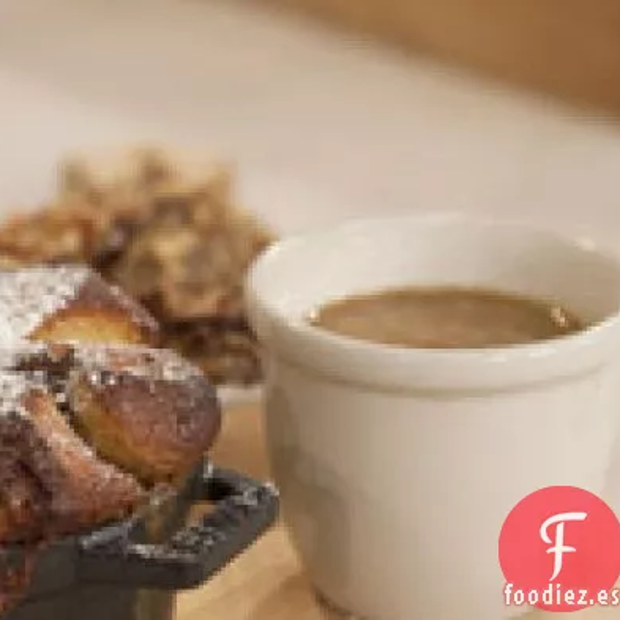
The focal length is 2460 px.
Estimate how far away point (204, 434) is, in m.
0.484
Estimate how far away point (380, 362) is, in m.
0.510
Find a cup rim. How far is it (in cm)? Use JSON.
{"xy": [437, 358], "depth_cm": 50.7}
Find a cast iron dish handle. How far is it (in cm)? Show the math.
Location: (186, 543)
Opposite edges: (82, 581), (276, 499)
Size in pixels = sqrt((276 - 82)^2 + (581 - 499)^2) = 211 px
Actual size: about 4.0 cm
Distance from the camera = focal length * actual size / size in pixels = 2460 * 4.0 / 211 = 46.6 cm
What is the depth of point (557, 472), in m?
0.524
